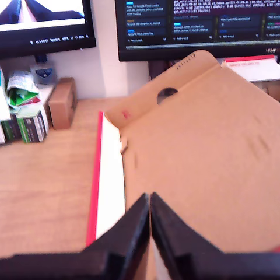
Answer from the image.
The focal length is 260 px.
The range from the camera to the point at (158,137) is 14 in.
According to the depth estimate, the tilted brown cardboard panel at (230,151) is 10 in from the camera.
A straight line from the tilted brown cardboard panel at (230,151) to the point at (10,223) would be 10 in long.
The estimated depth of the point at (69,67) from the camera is 23 in.
